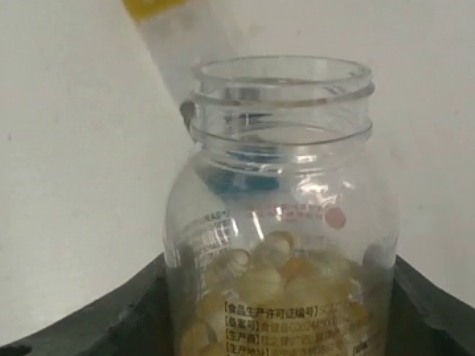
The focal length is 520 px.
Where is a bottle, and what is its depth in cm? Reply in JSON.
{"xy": [282, 225], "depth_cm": 9.1}
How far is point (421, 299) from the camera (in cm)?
10.2
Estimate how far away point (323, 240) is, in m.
0.093
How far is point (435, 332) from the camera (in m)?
0.086
